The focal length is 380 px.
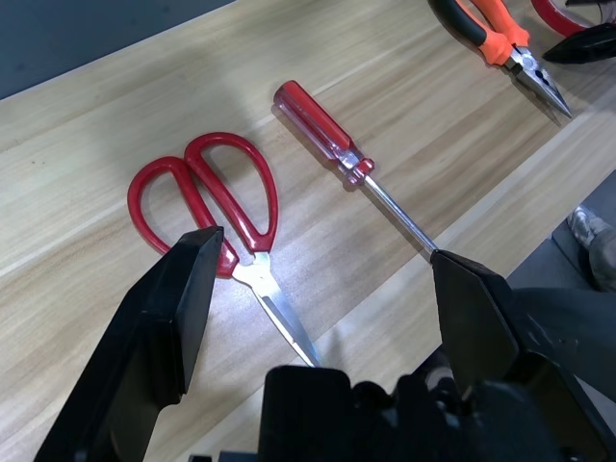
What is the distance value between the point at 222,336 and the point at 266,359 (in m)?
0.028

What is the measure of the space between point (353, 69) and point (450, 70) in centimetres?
8.0

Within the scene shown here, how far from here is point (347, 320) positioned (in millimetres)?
226

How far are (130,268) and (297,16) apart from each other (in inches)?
8.94

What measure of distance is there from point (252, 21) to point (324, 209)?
0.162 metres

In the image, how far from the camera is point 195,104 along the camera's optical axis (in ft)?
0.862

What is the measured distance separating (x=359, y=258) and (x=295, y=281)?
43mm

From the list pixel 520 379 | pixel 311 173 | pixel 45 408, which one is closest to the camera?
pixel 520 379

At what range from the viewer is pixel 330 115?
0.892ft

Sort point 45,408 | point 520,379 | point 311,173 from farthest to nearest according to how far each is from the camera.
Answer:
point 311,173 → point 45,408 → point 520,379

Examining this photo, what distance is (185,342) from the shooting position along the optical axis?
0.084 m

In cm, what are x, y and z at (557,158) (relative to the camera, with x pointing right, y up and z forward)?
(19.1, 5.7, 28.4)

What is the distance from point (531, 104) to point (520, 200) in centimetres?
8.8

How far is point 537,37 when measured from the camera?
322 mm

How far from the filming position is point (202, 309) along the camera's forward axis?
101 millimetres

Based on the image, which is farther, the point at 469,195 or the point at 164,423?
the point at 469,195

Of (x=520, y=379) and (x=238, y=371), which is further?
(x=238, y=371)

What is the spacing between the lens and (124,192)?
236mm

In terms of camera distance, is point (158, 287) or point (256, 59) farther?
point (256, 59)

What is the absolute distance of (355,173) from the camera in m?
0.256

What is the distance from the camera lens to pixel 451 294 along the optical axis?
0.109 meters

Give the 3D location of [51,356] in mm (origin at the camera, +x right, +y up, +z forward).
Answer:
(-134, -66, 202)

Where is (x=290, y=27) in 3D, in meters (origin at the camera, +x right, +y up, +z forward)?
(-0.011, 0.160, 0.294)
